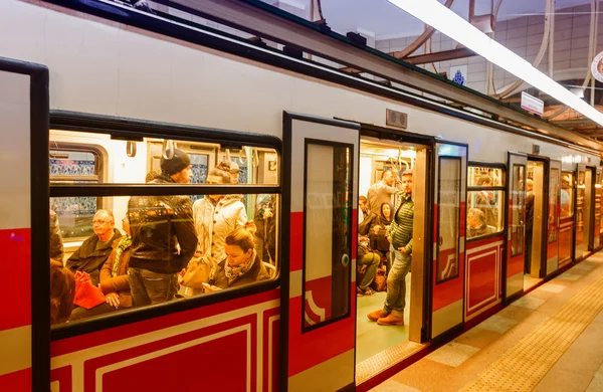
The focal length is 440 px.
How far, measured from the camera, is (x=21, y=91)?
178cm

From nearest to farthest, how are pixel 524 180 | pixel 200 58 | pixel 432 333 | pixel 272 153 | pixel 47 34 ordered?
pixel 47 34, pixel 200 58, pixel 272 153, pixel 432 333, pixel 524 180

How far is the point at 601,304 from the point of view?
676cm

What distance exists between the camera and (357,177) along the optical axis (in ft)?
11.7

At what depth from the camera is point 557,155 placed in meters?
8.45

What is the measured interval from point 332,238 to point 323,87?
3.70 feet

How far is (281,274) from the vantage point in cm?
294

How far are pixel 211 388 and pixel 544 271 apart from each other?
24.6 feet

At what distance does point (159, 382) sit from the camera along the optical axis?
2.33m

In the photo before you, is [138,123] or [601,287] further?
[601,287]

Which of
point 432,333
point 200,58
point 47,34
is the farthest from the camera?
point 432,333

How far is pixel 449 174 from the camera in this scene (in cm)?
490

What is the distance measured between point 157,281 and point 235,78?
1.27 metres

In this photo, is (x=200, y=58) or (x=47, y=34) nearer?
(x=47, y=34)

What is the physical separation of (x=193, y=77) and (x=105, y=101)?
0.54 m

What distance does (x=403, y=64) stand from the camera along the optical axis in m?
3.82

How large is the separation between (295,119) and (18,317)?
1899mm

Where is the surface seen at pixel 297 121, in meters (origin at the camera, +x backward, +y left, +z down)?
(-2.98, 0.02, -0.50)

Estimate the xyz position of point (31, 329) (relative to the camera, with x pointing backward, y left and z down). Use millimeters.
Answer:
(-1823, 1108, 547)

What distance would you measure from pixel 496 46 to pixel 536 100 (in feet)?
11.8

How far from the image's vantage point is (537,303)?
671 cm

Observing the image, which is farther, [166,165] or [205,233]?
[205,233]

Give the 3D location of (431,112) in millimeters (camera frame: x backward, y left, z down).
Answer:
(-4555, -1336, -861)
